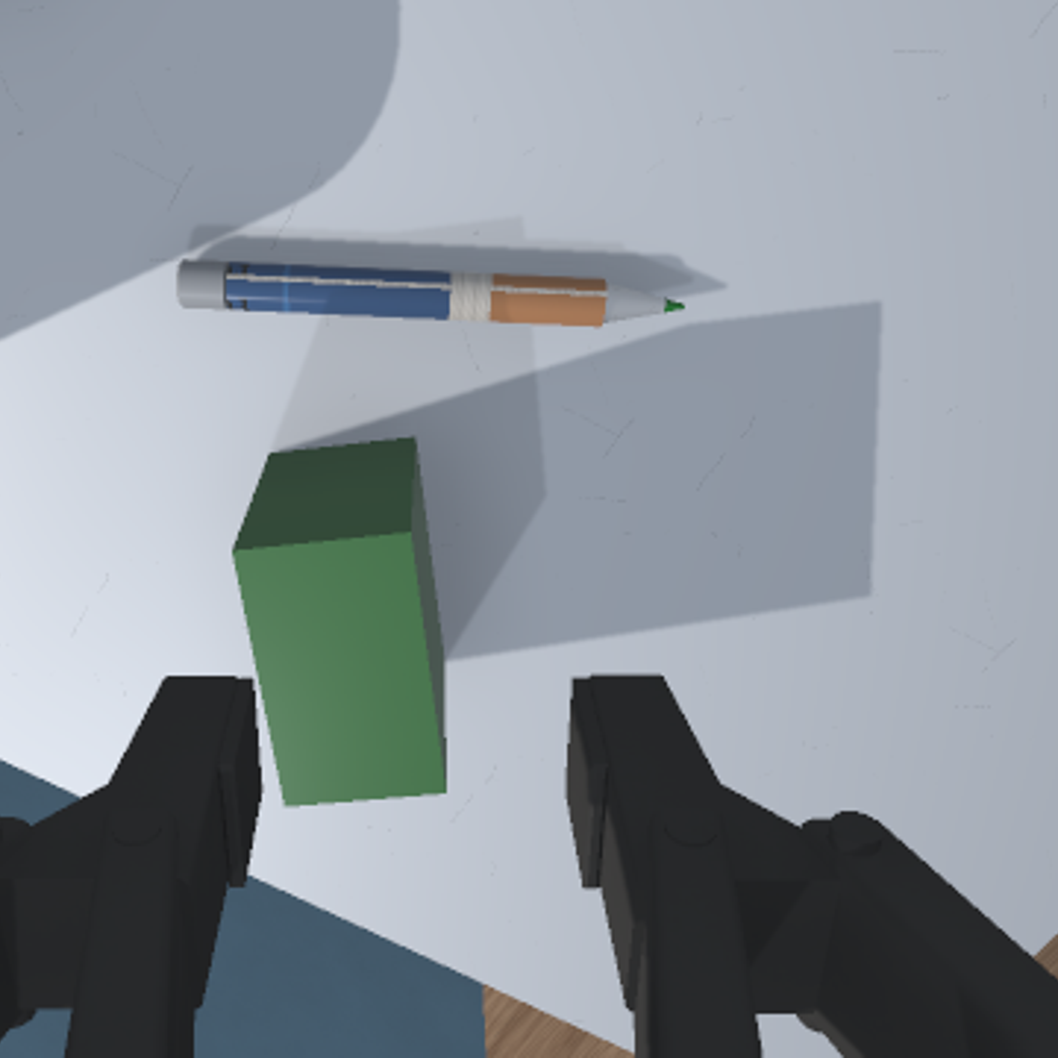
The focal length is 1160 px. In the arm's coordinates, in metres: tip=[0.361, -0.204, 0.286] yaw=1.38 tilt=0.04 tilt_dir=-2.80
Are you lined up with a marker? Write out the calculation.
Marker: at (409, 295)
Going straight down, the gripper lands at: (428, 307)
Error right in the image ≈ -0.005 m
Error up in the image ≈ 0.003 m
Image right, in the arm's axes = (cos(yaw), sin(yaw)) = (cos(1.38), sin(1.38)) = (0.190, 0.982)
Image up, in the arm's axes = (-sin(yaw), cos(yaw)) = (-0.982, 0.190)
Move = error right * image right + error up * image up = -0.005 * (0.190, 0.982) + 0.003 * (-0.982, 0.190) = (-0.004, -0.004) m
New position = tip + move = (0.361, -0.204) + (-0.004, -0.004) = (0.357, -0.208) m
Distance to move = sqrt((-0.004)^2 + (-0.004)^2) = 0.006 m
Lined up (within 0.02 m)? 0.006 < 0.02, so yes
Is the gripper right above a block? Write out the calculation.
Block: at (345, 624)
Going straight down, the gripper lands at: (428, 307)
Error right in the image ≈ -0.022 m
Error up in the image ≈ -0.072 m
Image right, in the arm's axes = (cos(yaw), sin(yaw)) = (cos(1.38), sin(1.38)) = (0.190, 0.982)
Image up, in the arm's axes = (-sin(yaw), cos(yaw)) = (-0.982, 0.190)
Move = error right * image right + error up * image up = -0.022 * (0.190, 0.982) + (-0.072) * (-0.982, 0.190) = (0.067, -0.035) m
New position = tip + move = (0.361, -0.204) + (0.067, -0.035) = (0.428, -0.239) m
Distance to move = sqrt(0.067^2 + (-0.035)^2) = 0.076 m
Lined up (within 0.02 m)? 0.076 >= 0.02, so no
